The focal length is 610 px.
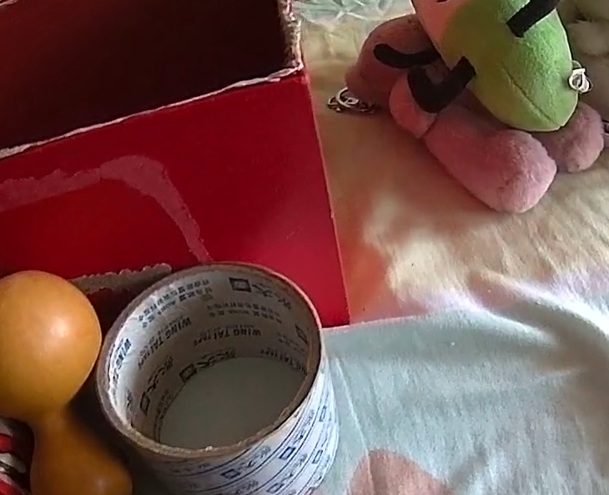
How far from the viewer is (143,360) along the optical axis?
23.5 cm

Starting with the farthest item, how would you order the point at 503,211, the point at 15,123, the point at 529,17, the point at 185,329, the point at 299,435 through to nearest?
the point at 15,123 → the point at 503,211 → the point at 529,17 → the point at 185,329 → the point at 299,435

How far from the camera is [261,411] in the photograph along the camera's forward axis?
252 mm

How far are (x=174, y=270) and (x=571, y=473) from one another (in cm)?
17.3

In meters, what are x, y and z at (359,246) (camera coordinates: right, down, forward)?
(0.028, -0.001, 0.310)

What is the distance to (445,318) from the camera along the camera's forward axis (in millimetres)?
269

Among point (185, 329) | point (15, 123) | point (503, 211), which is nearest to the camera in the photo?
point (185, 329)

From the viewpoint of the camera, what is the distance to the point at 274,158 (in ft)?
0.65

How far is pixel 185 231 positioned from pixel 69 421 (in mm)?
85

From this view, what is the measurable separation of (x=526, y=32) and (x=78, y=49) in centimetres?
24.5

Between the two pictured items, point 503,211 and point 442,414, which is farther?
point 503,211

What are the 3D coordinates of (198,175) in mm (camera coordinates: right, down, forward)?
(-33, -24, 198)

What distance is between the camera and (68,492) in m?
0.20

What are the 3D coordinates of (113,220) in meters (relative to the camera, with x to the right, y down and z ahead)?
(-0.065, -0.010, 0.205)

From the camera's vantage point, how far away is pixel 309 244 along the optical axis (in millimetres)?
230

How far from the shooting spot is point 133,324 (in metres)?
0.23

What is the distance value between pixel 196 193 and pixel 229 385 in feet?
0.31

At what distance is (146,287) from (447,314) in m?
0.13

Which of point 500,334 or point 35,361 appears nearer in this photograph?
point 35,361

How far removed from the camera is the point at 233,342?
25.7 cm

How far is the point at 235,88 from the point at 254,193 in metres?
0.04

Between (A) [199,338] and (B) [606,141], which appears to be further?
(B) [606,141]

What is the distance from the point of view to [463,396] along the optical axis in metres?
0.25
